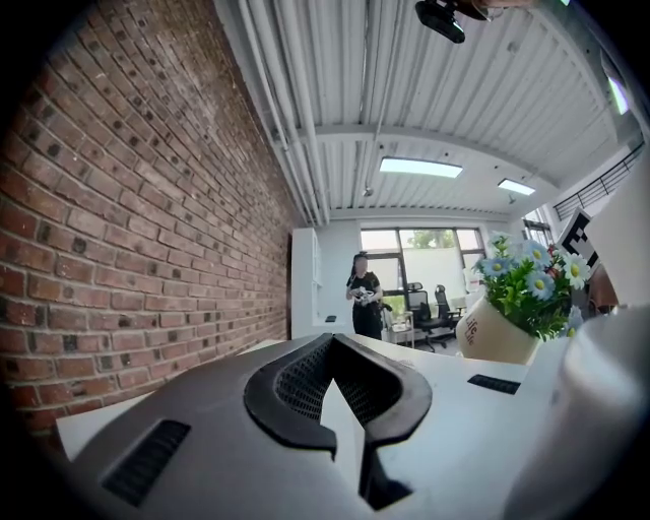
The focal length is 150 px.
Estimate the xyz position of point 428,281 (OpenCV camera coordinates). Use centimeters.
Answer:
(221.6, 50.5, 308.5)

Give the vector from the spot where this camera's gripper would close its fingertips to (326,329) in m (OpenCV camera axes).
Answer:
(-0.034, 0.702, 1.456)

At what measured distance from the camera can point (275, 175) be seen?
4.833 ft

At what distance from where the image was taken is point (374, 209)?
3194mm

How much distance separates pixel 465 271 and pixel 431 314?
1.461 meters

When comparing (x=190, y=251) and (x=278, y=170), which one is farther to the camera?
(x=278, y=170)

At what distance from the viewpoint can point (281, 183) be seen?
1.669m

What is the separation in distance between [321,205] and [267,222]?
53.17 inches

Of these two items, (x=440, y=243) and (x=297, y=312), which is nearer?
(x=297, y=312)

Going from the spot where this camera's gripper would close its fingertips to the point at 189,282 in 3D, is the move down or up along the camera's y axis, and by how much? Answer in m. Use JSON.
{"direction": "down", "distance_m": 0.043}

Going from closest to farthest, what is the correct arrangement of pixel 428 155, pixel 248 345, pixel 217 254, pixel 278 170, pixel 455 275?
pixel 217 254 < pixel 248 345 < pixel 278 170 < pixel 428 155 < pixel 455 275

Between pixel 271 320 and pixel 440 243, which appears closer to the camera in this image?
pixel 271 320

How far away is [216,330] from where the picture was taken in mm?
621

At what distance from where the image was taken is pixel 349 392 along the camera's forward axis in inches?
3.15

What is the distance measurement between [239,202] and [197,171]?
1.183 feet

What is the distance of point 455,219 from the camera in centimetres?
319.7

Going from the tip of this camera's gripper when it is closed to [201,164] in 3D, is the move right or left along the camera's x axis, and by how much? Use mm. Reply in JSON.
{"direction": "left", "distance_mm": 602}

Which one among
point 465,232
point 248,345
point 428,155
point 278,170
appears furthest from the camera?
point 465,232

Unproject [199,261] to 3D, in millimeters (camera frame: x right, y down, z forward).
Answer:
(-573, 10, 564)

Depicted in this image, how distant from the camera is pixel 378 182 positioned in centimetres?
244.1

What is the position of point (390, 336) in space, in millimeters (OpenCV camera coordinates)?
(1138, 1436, 2567)

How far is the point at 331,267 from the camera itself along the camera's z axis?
2.903 m

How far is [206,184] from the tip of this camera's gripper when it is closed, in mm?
865

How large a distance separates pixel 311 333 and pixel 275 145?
2.060 meters

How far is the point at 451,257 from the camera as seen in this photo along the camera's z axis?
10.464ft

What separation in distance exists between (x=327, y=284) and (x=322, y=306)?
15.71 inches

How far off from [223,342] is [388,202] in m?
3.396
